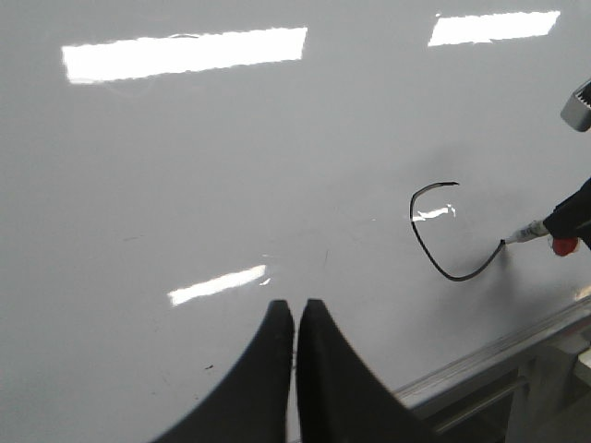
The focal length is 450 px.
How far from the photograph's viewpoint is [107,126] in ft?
1.15

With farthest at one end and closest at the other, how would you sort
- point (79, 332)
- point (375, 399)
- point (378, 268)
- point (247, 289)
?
point (378, 268)
point (247, 289)
point (79, 332)
point (375, 399)

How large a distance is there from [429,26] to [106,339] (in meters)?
0.46

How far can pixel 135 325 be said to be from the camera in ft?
1.07

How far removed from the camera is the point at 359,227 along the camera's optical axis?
0.42 m

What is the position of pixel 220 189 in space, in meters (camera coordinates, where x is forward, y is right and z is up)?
(0.376, -0.063, 0.011)

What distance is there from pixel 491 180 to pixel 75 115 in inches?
16.41

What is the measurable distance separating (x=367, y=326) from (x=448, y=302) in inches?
3.70

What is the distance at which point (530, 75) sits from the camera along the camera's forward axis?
57.6 centimetres

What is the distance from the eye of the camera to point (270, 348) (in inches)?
3.43

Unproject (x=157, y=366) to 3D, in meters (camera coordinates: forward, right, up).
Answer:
(0.326, -0.099, -0.116)

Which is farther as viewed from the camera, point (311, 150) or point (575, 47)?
point (575, 47)

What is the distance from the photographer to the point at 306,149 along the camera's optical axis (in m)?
0.42

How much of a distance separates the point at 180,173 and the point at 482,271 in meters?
0.32

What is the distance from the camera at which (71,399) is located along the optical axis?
0.30 m

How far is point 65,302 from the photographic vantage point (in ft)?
1.02

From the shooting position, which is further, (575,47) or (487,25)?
(575,47)

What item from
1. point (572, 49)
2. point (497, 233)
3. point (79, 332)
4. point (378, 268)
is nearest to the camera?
point (79, 332)

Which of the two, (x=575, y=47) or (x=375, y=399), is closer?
(x=375, y=399)

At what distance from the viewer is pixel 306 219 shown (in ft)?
1.32

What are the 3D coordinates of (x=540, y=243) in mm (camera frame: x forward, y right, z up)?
(512, 272, -45)

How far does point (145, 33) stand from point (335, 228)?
0.23m

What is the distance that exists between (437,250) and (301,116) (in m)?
0.19
